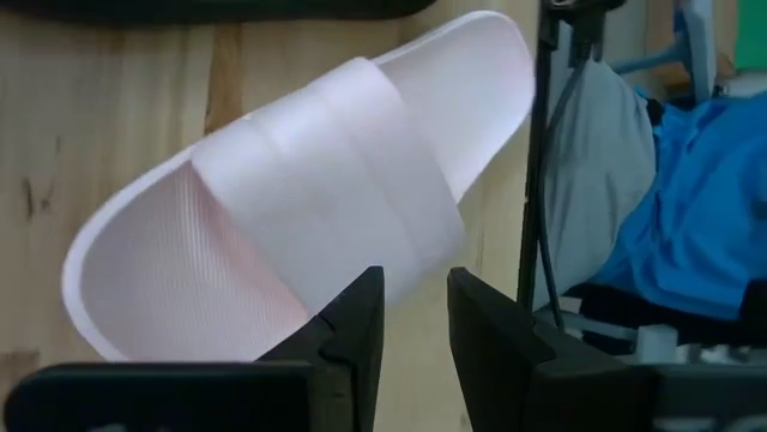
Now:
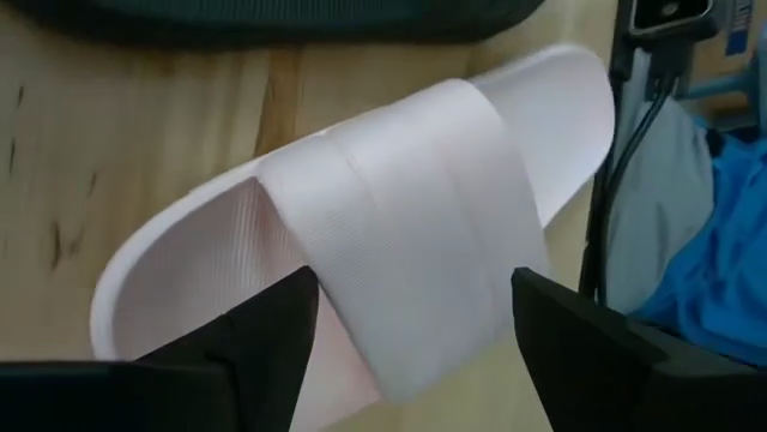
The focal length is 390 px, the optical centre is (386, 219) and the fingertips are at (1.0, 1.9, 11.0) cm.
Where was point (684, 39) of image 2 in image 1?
[600, 9]
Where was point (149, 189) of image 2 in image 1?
[109, 157]
